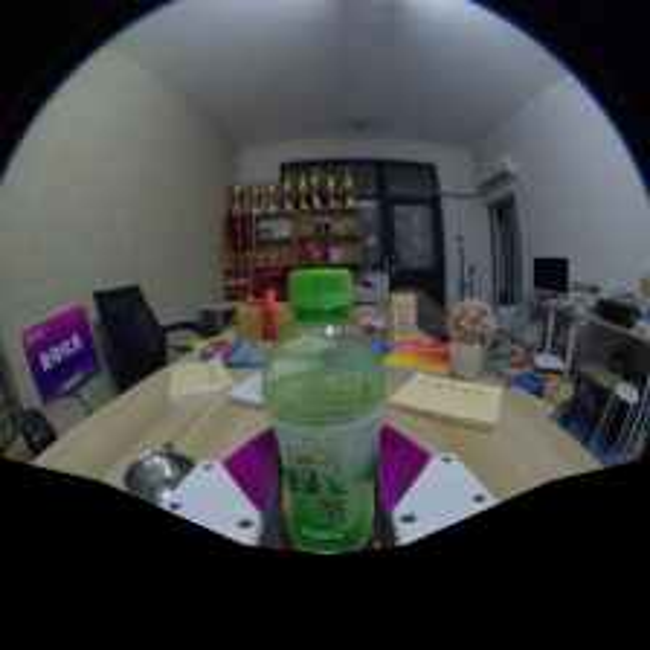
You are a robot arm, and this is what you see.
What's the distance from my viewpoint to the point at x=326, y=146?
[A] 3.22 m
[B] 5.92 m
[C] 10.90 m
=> [A]
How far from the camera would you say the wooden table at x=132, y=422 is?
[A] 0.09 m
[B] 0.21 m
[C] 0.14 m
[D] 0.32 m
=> [D]
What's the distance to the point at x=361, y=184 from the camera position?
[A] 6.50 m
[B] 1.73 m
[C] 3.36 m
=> [C]
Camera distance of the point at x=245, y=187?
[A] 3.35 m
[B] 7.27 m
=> [A]
